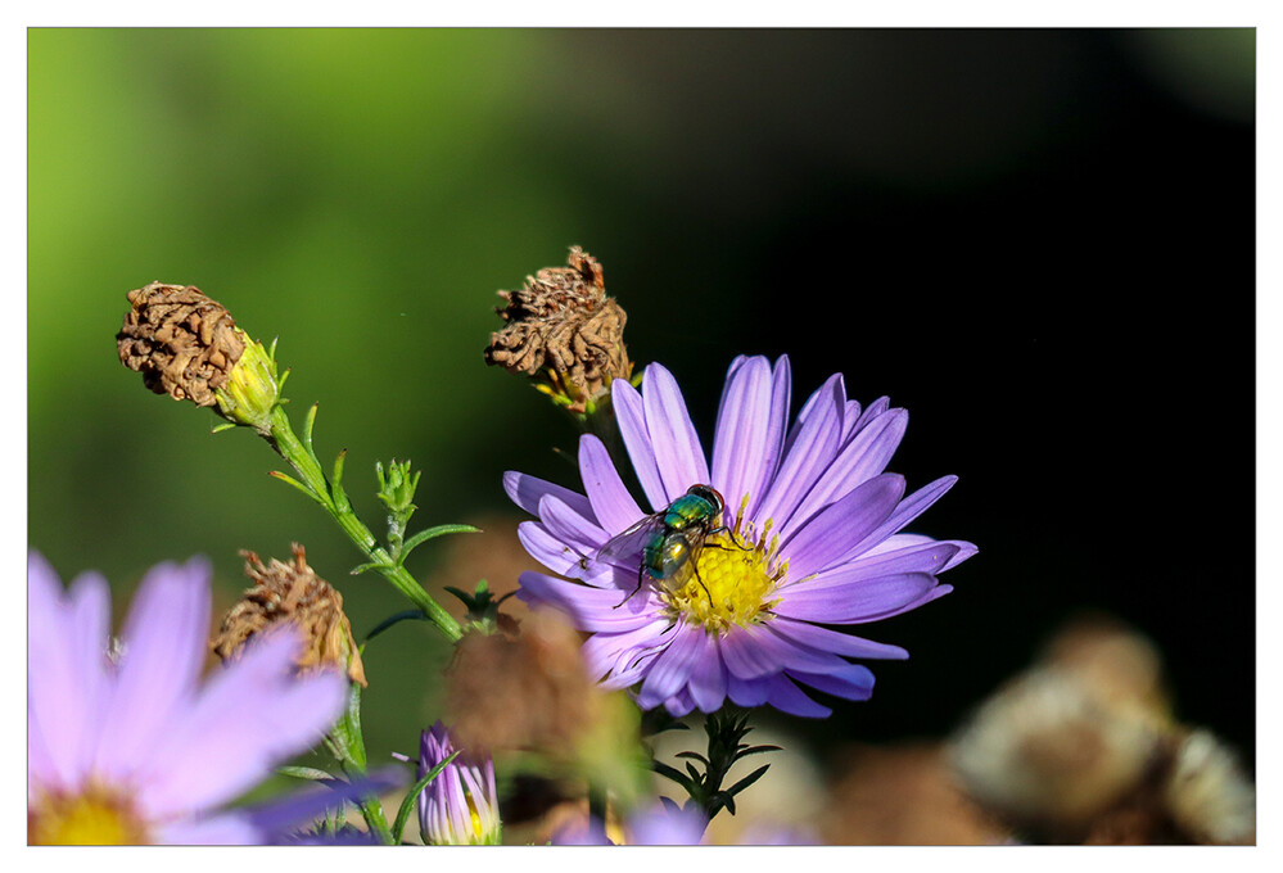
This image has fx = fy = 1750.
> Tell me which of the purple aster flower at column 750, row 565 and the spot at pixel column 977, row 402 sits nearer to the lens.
the purple aster flower at column 750, row 565
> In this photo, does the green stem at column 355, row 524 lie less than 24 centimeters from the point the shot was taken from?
yes
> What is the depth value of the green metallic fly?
12.1 centimeters
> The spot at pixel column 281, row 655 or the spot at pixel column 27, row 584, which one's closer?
the spot at pixel column 281, row 655
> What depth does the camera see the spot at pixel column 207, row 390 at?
11.7 centimeters
